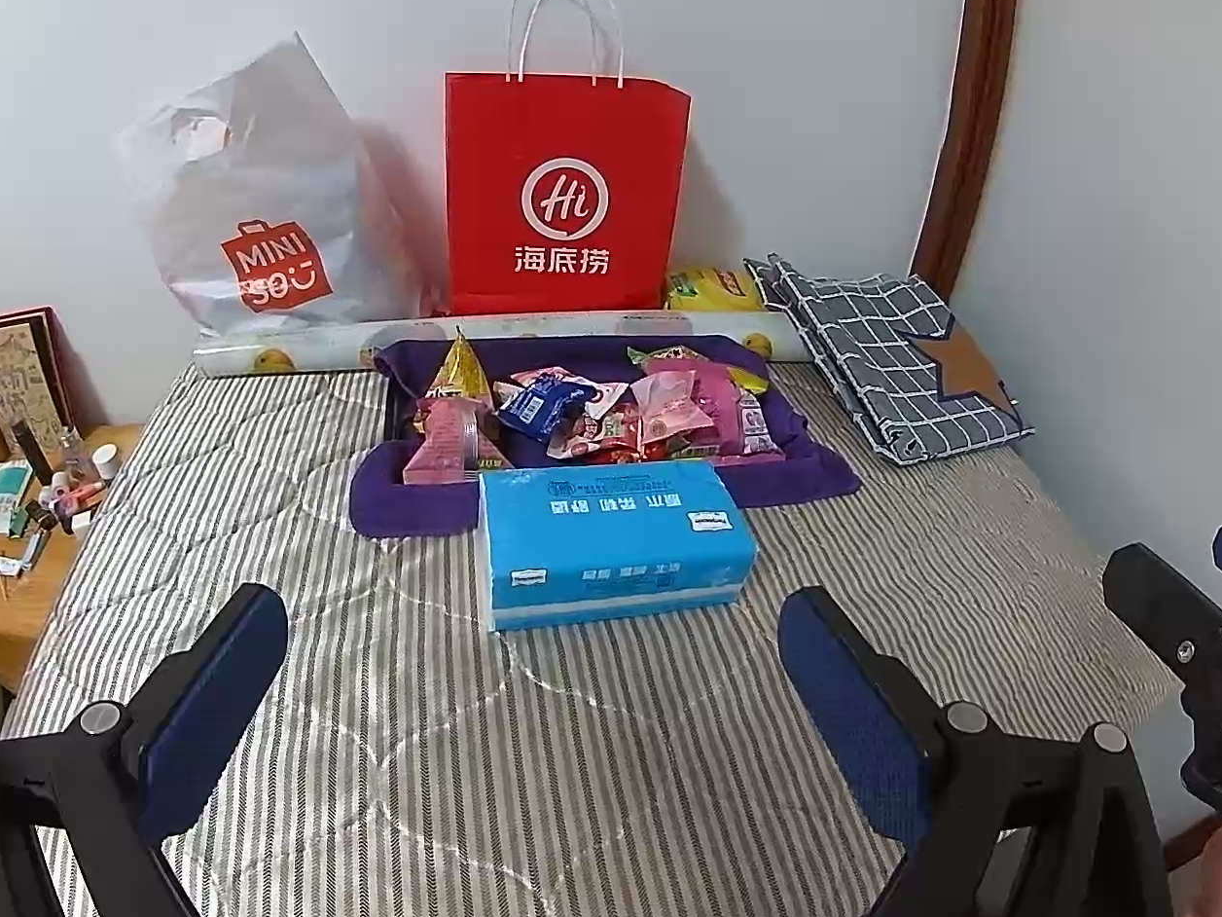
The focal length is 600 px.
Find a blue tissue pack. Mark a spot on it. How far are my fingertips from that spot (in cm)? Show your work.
Where the fingertips would meet: at (532, 576), depth ≈ 13.1 cm
Blue tissue pack: at (572, 541), depth ≈ 31.8 cm
Ahead = object depth - fingertip depth = 31.8 - 13.1 = 18.7 cm
Right of the fingertips ≈ 2.1 cm
Down from the fingertips ≈ 3.0 cm
Straight-line distance = √(ahead² + right² + down²) = √(18.7² + 2.1² + 3.0²) = 19.1 cm
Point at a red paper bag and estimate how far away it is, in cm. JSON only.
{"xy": [561, 167], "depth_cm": 52.9}
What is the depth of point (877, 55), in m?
0.55
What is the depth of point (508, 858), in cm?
22.3
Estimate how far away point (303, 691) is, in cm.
28.7
